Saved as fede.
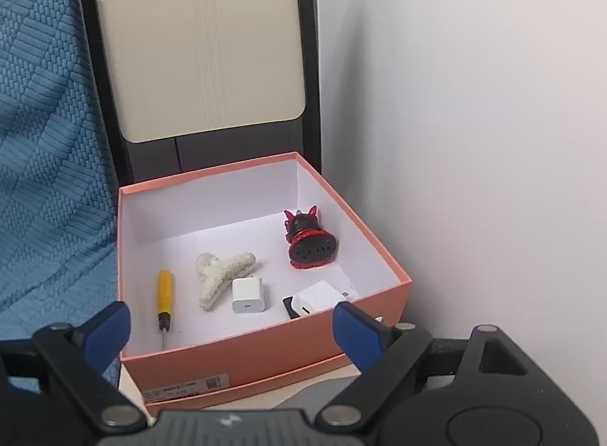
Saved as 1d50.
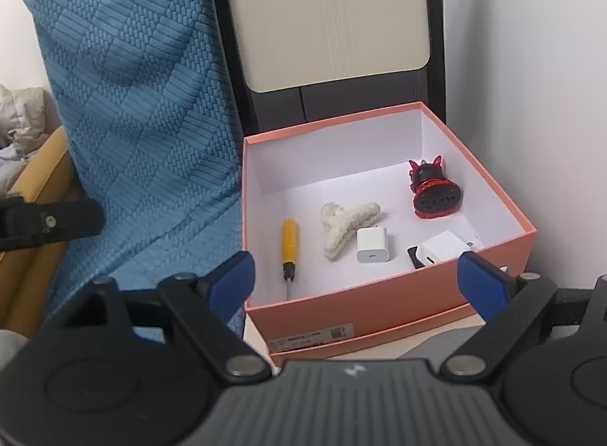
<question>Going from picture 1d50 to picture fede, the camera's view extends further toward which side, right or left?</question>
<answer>Right</answer>
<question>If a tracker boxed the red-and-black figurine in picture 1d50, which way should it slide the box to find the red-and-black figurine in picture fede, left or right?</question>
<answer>Left</answer>
